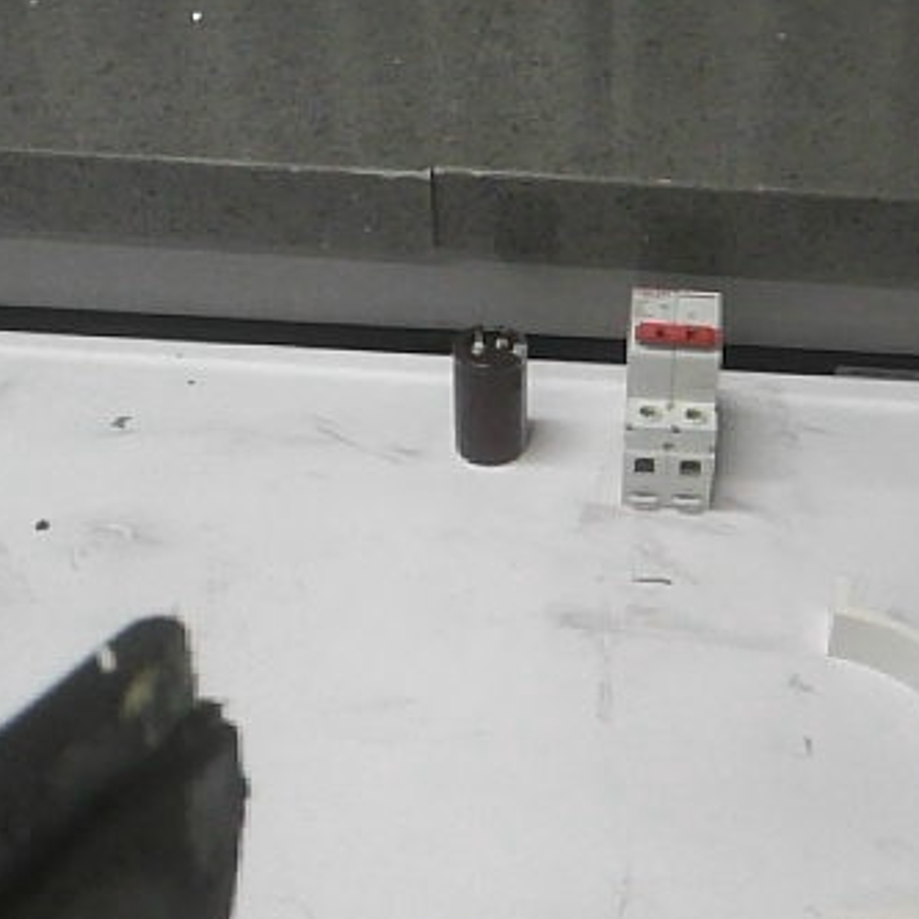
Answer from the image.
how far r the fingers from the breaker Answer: That's about 40.0 centimeters.
